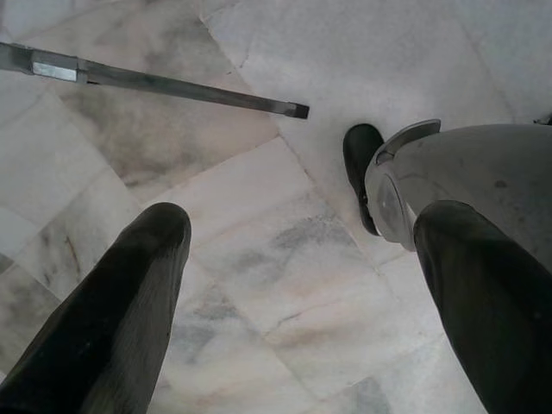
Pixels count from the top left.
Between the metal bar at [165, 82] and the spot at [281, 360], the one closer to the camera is the metal bar at [165, 82].
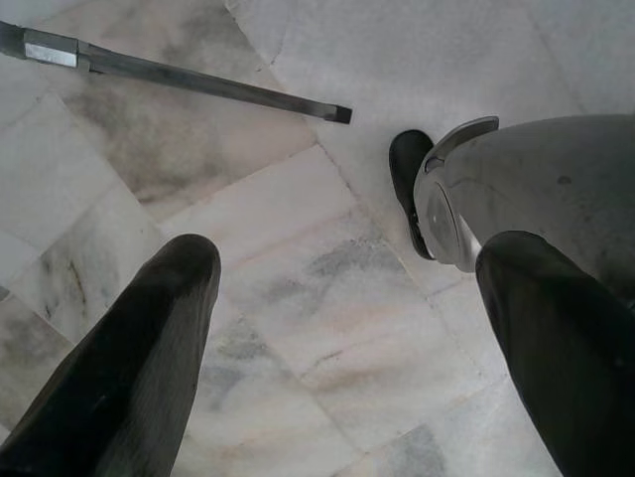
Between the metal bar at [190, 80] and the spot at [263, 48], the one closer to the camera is the metal bar at [190, 80].
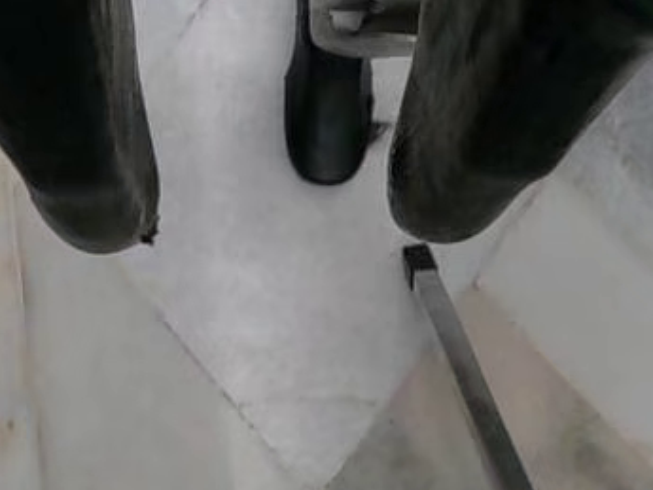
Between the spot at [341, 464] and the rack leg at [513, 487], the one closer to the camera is the rack leg at [513, 487].
